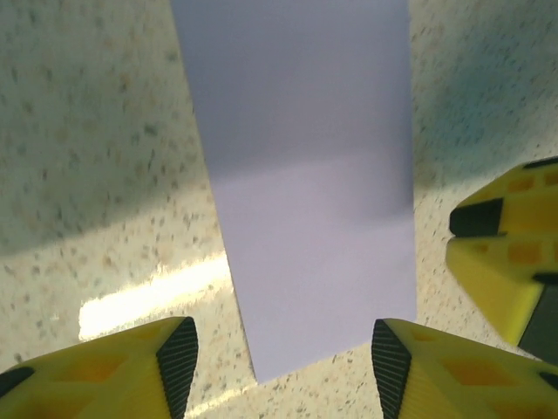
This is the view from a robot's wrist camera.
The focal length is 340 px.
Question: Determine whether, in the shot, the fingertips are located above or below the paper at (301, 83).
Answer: below

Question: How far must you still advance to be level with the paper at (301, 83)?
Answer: 8.0 cm

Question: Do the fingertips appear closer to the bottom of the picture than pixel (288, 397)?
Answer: no

